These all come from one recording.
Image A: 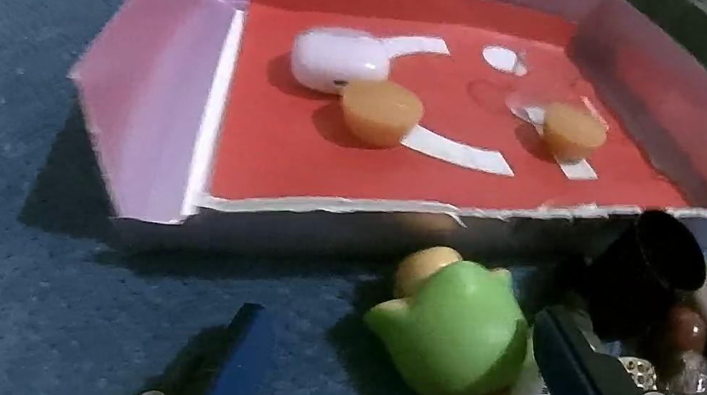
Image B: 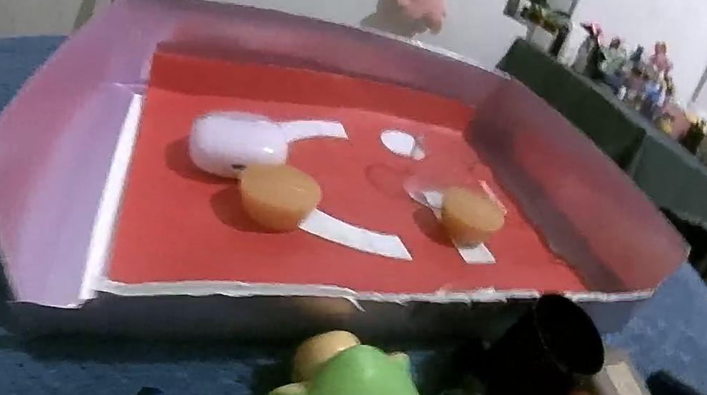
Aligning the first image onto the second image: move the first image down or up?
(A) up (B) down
B

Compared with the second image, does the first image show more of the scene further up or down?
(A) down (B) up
A

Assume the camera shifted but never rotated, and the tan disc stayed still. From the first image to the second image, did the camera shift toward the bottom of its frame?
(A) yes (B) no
B

